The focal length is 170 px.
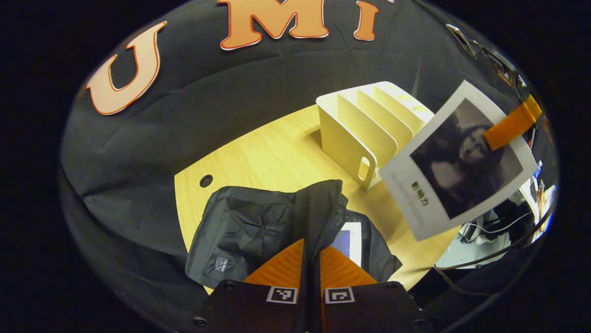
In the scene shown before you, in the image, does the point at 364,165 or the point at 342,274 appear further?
the point at 364,165

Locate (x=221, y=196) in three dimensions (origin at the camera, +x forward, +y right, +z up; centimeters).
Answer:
(36.3, -17.8, -7.8)

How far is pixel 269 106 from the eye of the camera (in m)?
0.61

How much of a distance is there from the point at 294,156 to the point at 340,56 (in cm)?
53.4

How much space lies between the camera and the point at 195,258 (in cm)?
23.5

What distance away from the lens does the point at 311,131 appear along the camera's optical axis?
24.32 inches

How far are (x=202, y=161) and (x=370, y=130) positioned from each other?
2.014 ft

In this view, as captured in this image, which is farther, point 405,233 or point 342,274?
point 405,233

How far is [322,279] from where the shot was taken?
75 millimetres

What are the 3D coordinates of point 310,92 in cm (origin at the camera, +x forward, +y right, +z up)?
(65.3, 5.8, 36.5)

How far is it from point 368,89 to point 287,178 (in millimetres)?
443

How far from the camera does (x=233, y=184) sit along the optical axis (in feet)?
1.65

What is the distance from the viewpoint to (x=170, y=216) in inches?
19.77

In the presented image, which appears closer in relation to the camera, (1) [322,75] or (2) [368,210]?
(2) [368,210]

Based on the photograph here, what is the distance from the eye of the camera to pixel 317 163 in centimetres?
51.2

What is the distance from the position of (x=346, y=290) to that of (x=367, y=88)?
61.1cm

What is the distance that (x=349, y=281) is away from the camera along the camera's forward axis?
0.07m

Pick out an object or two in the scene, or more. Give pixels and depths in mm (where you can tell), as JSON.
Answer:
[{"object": "floor", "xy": [463, 254]}, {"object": "wooden table", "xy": [271, 153], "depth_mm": 571}, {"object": "blue-covered book", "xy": [349, 240]}, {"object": "black schoolbag", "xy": [250, 228], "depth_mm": 308}]
